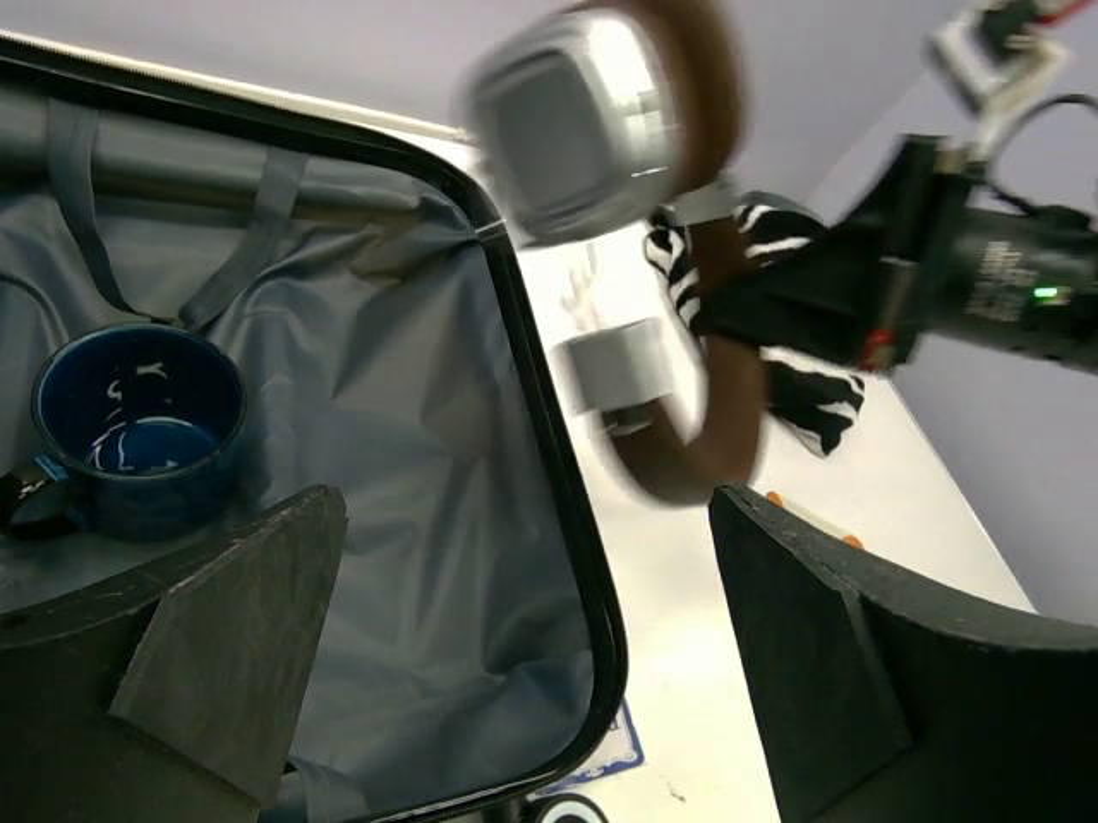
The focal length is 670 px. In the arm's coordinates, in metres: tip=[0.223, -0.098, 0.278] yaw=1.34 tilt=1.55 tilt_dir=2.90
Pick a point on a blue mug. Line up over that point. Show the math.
Blue mug: pixel (139, 407)
Spot straight below the gripper: (323, 732)
Error right in the image ≈ -0.132 m
Error up in the image ≈ 0.153 m
Image right, in the arm's axes = (cos(yaw), sin(yaw)) = (cos(1.34), sin(1.34)) = (0.229, 0.973)
Image up, in the arm's axes = (-sin(yaw), cos(yaw)) = (-0.973, 0.229)
Move = error right * image right + error up * image up = -0.132 * (0.229, 0.973) + 0.153 * (-0.973, 0.229) = (-0.179, -0.093) m
New position = tip + move = (0.223, -0.098) + (-0.179, -0.093) = (0.044, -0.191) m
Length of the move = sqrt((-0.179)^2 + (-0.093)^2) = 0.202 m
Lined up to begin with (within 0.02 m)? 0.202 >= 0.02, so no
